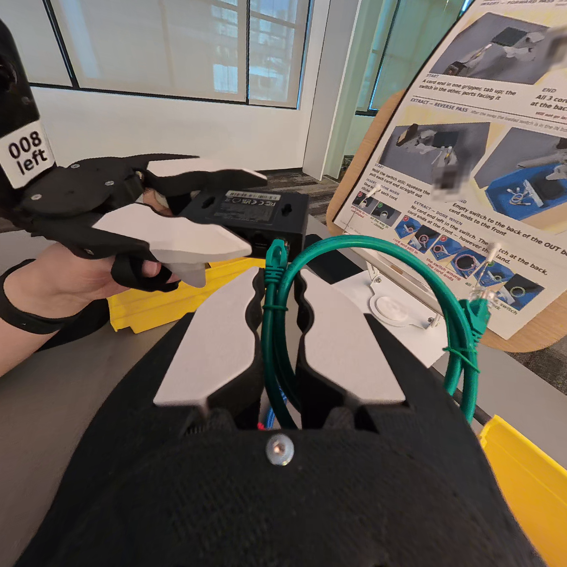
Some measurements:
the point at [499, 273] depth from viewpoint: 27.0 cm
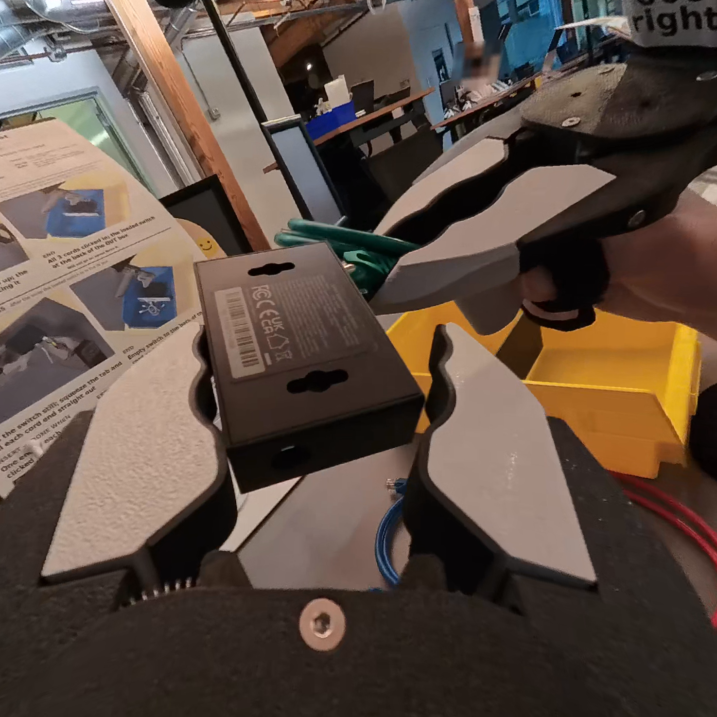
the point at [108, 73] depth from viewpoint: 335.9 cm
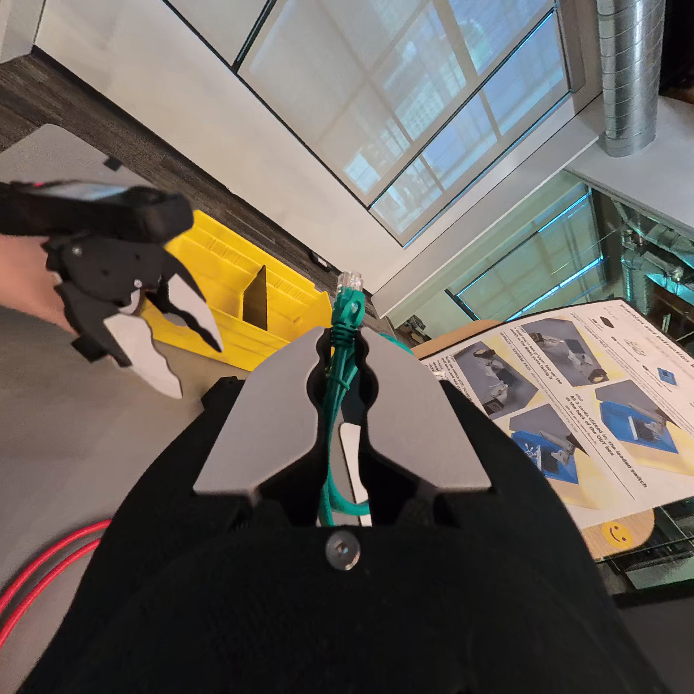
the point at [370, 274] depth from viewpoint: 372.4 cm
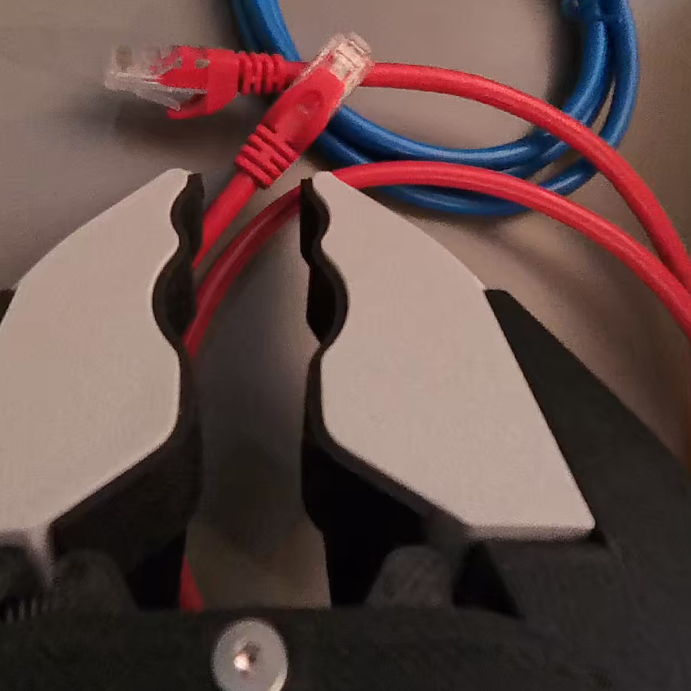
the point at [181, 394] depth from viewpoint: 7.9 cm
